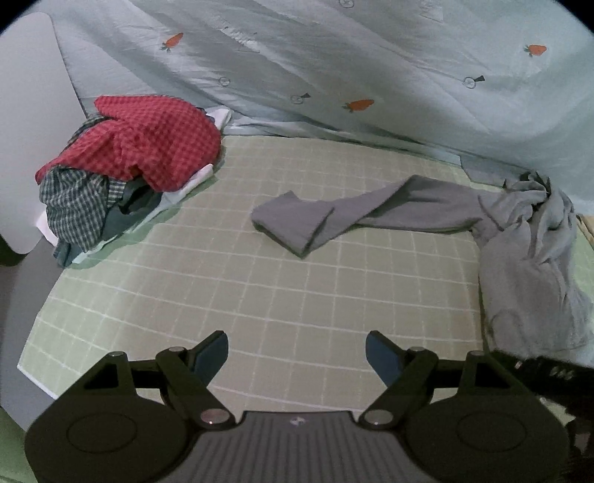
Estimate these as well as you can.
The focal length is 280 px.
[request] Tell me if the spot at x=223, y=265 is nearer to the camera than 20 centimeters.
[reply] No.
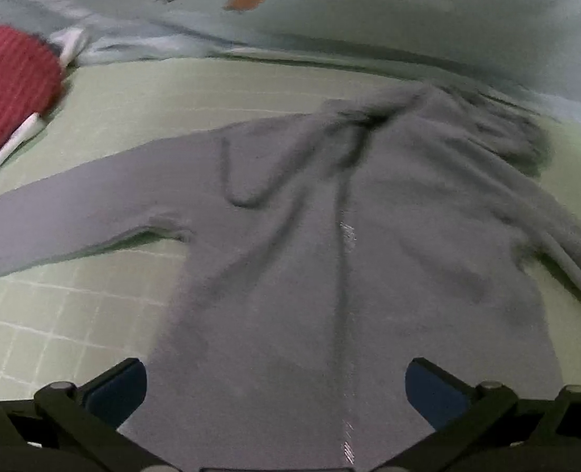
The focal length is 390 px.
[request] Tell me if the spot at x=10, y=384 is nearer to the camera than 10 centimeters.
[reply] No.
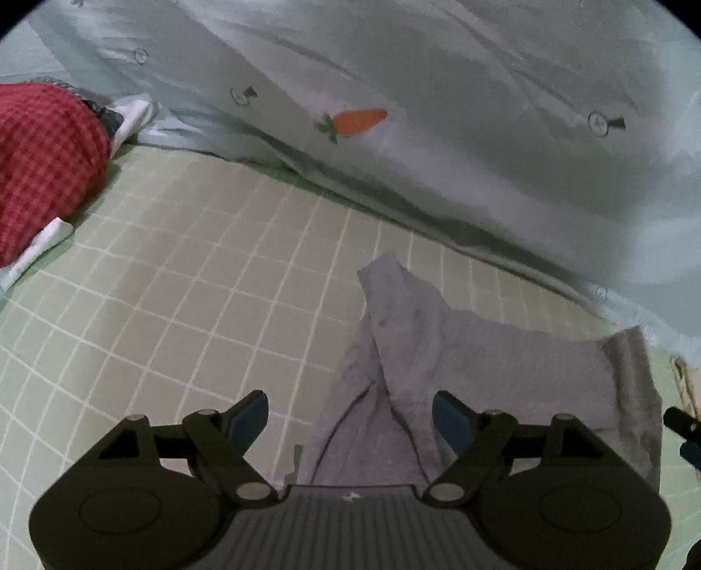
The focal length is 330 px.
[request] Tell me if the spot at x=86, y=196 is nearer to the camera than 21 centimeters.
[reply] No.
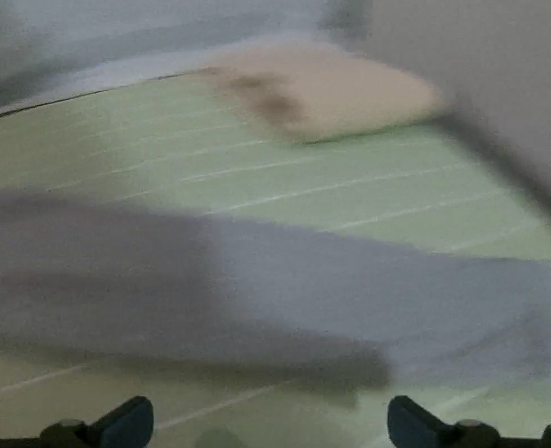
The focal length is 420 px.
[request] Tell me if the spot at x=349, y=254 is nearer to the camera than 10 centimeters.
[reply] No.
